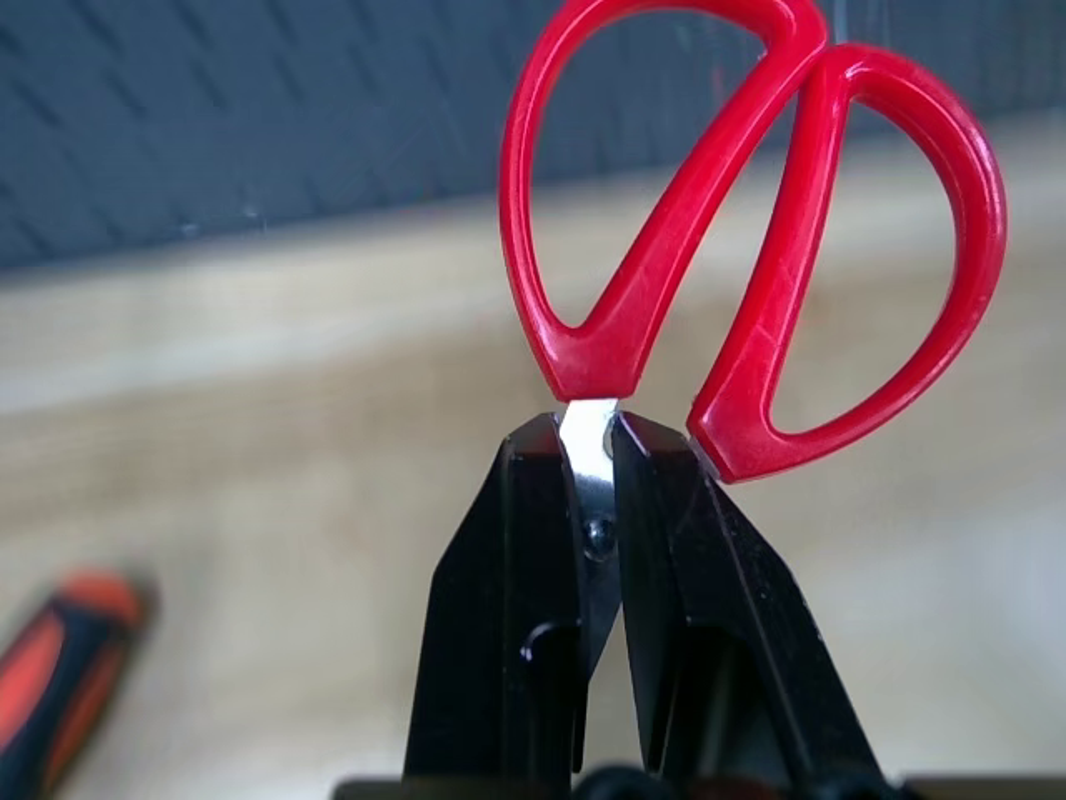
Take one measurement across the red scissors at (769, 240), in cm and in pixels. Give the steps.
Real size ≈ 7.0 cm
Edge pixels: (503, 240), (1005, 240)
Size in the image = 1005 - 503 = 502 px
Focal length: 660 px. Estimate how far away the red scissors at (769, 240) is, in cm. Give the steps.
Distance = focal length × real size / size in the image = 660 × 7.0 / 502 = 9.2 cm
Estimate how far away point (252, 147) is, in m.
0.239
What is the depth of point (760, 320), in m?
0.091
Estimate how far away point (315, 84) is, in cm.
22.8
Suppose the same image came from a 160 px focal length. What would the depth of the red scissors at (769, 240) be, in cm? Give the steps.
Distance = focal length × real size / size in the image = 160 × 7.0 / 502 = 2.2 cm
